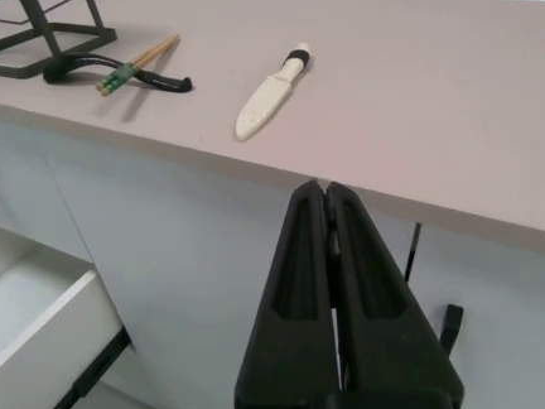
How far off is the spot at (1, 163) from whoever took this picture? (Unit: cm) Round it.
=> 51
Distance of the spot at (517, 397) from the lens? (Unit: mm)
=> 347
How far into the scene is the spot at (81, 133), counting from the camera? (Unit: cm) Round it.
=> 37
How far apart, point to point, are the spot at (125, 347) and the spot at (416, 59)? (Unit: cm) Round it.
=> 61
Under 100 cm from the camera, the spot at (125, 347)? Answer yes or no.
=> yes
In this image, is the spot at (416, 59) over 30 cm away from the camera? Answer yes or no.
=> yes
